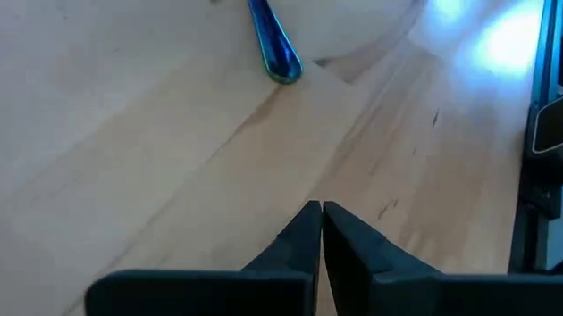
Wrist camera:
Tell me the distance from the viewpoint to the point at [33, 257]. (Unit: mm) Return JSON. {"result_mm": 96}
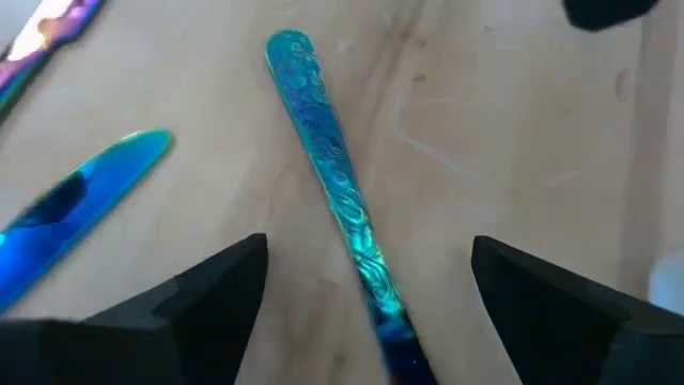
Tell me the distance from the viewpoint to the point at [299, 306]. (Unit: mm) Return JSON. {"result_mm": 107}
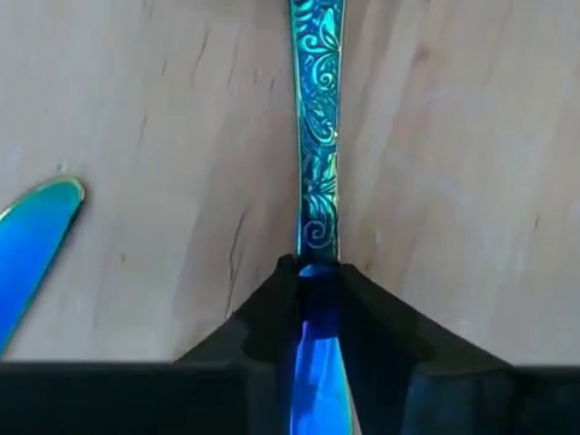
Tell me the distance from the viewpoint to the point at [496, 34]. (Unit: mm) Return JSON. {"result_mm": 92}
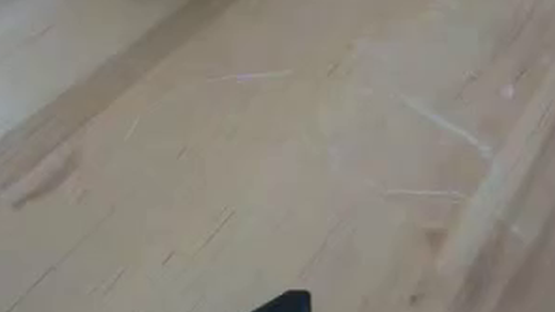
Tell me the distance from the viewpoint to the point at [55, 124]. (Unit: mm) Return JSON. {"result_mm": 155}
